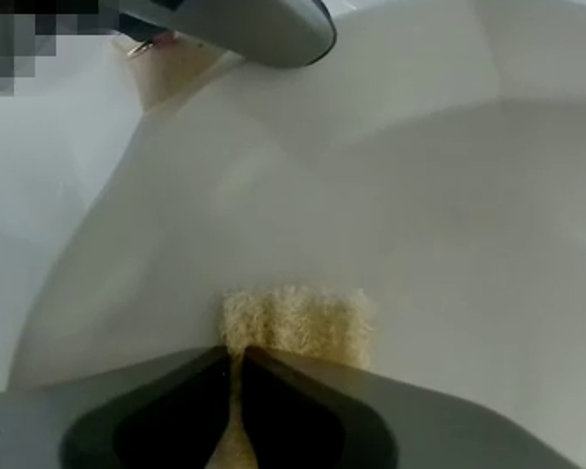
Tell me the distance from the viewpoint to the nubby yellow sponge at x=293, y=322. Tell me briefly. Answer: From the lens, the nubby yellow sponge at x=293, y=322 is about 4.9 inches away.
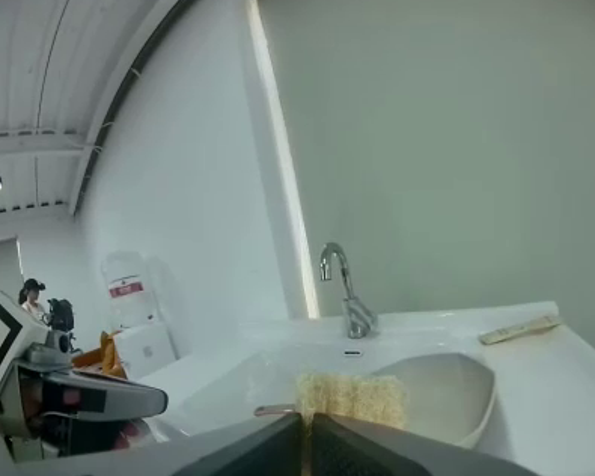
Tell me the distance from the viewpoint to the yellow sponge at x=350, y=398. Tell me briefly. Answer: From the lens, the yellow sponge at x=350, y=398 is about 3.8 inches away.
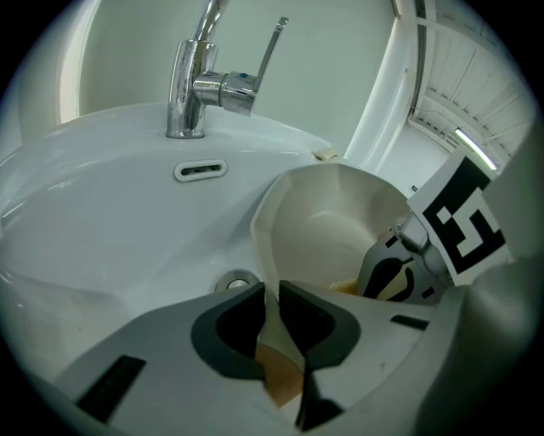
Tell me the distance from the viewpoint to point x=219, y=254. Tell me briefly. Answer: From the lens, point x=219, y=254 is about 6.8 inches away.
